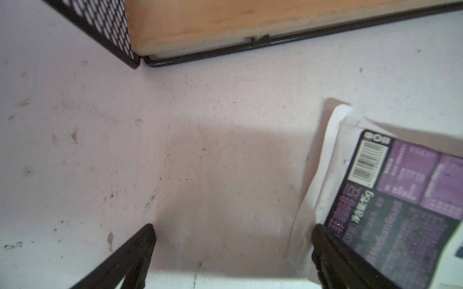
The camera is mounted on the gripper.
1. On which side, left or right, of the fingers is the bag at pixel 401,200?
Right, as far as I can tell.
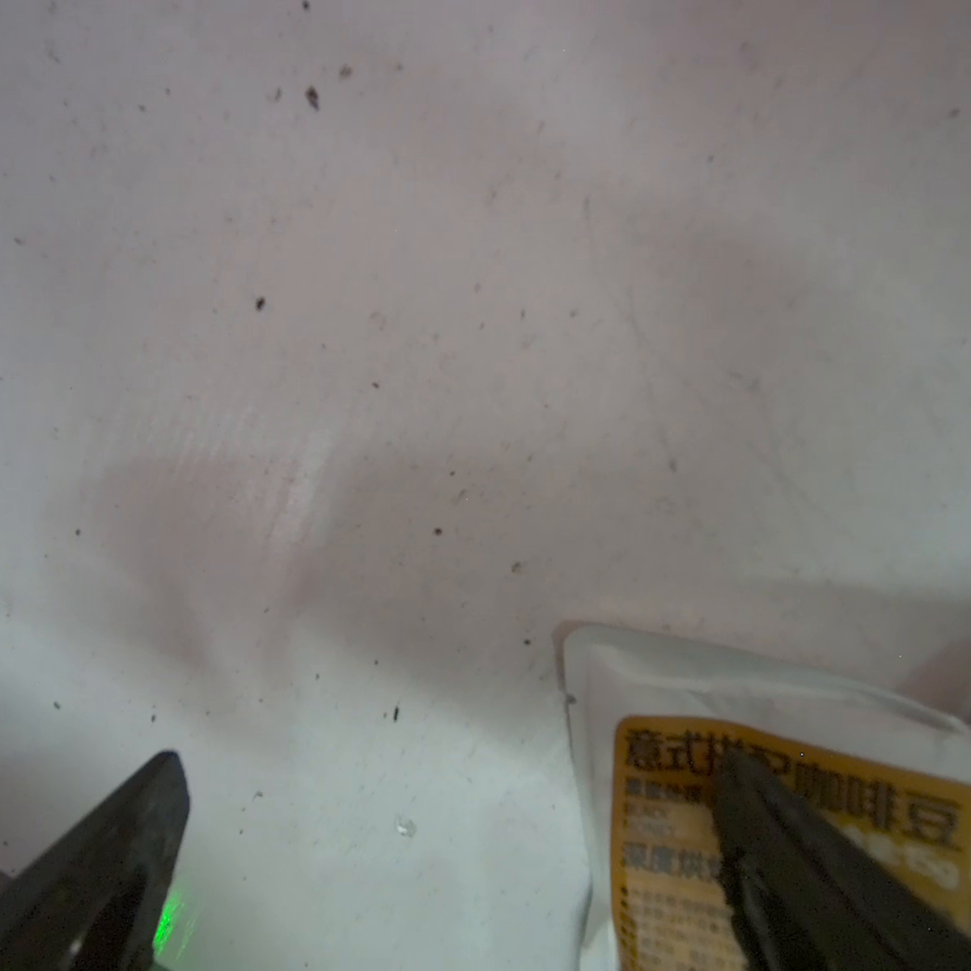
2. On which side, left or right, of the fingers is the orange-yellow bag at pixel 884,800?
Right, as far as I can tell.
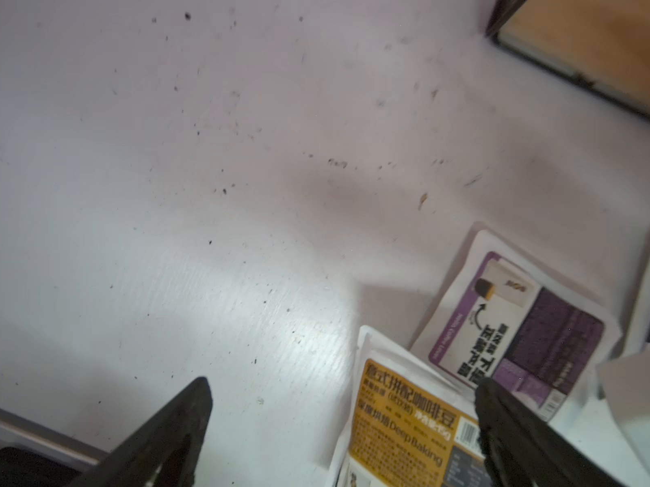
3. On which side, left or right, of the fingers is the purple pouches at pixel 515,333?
Right, as far as I can tell.
